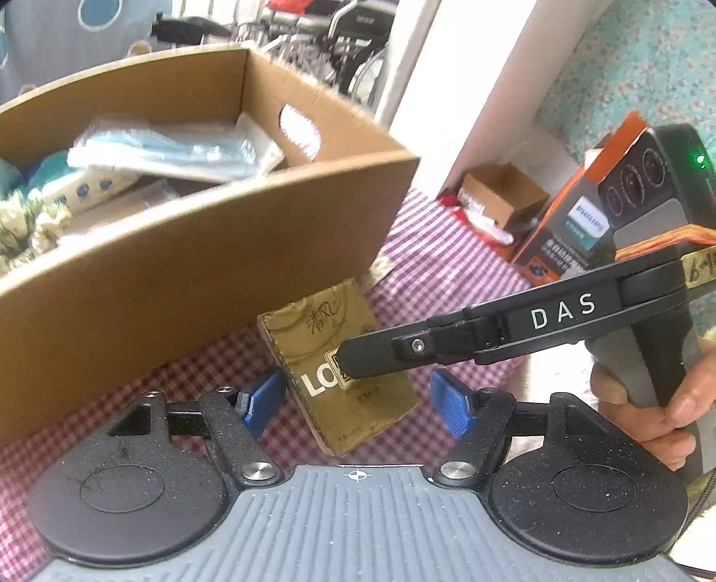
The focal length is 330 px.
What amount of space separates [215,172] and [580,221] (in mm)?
689

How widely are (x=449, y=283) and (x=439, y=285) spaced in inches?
0.44

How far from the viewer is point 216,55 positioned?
0.817ft

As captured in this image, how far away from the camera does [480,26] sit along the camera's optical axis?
2.046ft

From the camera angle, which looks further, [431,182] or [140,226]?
[431,182]

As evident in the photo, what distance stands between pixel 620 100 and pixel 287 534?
135.5 cm

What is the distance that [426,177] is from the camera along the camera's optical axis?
1.005 m

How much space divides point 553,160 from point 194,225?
52.23 inches

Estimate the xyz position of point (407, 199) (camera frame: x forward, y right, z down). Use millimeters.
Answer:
(346, 50, -102)

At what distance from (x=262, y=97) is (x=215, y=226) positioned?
0.236 m

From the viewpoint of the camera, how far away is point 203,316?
174mm

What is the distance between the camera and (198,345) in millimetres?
193

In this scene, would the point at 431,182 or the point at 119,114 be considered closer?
the point at 119,114

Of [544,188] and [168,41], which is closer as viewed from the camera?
[168,41]

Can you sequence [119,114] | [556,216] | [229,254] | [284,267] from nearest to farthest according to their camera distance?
[229,254]
[284,267]
[119,114]
[556,216]

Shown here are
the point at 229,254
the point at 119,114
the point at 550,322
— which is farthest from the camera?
the point at 119,114

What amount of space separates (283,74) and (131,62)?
151mm

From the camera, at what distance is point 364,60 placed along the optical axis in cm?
98.8

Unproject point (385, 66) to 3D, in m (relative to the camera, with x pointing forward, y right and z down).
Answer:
(0.950, 0.084, -0.777)

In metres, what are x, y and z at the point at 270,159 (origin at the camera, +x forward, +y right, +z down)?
(0.292, -0.086, -0.128)

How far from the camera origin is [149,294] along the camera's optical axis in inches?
5.18

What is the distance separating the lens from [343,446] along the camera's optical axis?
0.461 ft

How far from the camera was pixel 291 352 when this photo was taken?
0.135m
